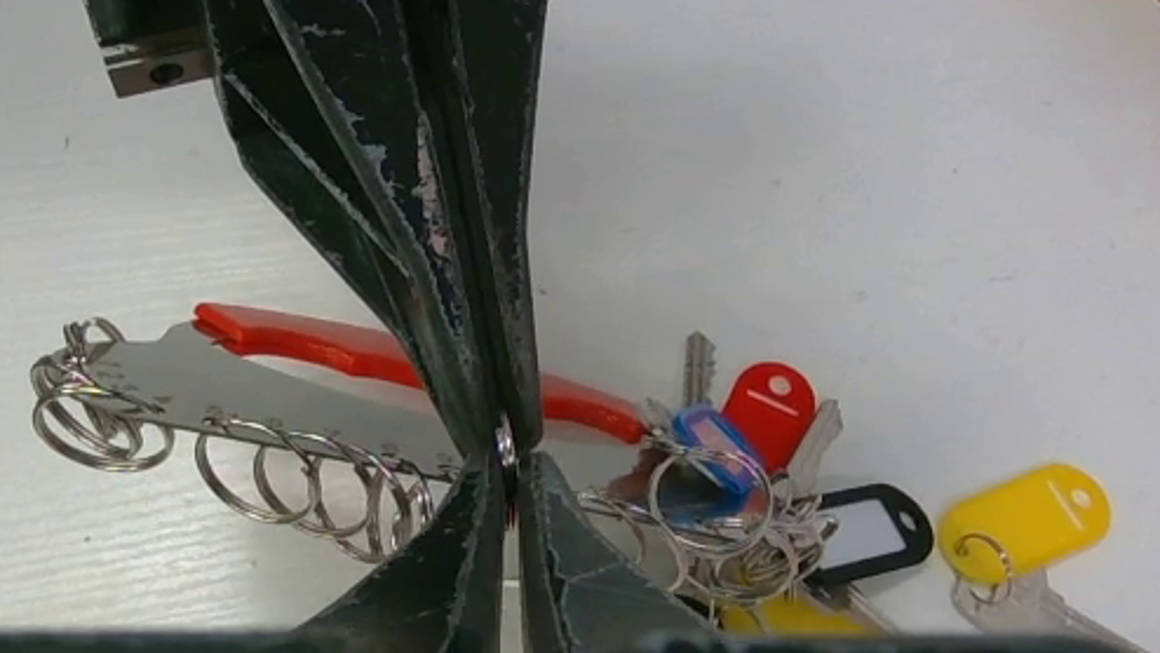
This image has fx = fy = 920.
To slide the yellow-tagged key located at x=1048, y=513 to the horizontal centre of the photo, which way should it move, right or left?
left

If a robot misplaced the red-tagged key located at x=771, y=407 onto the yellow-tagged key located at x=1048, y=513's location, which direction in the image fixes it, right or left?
left

